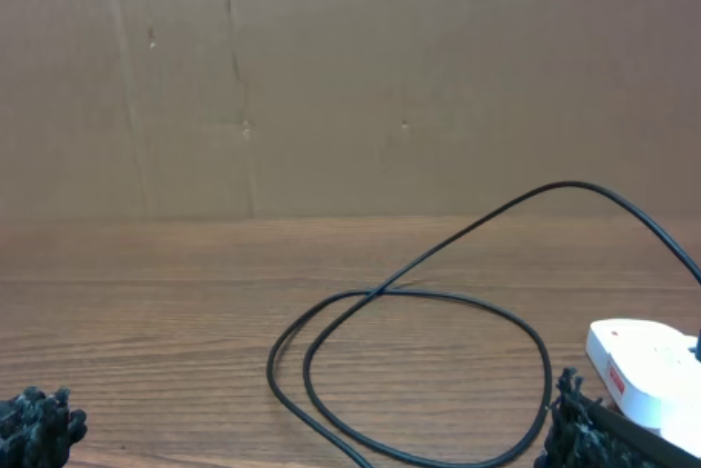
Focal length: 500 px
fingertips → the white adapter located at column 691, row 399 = 270 mm
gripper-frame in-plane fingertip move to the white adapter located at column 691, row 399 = 202 mm to the right / 119 mm down
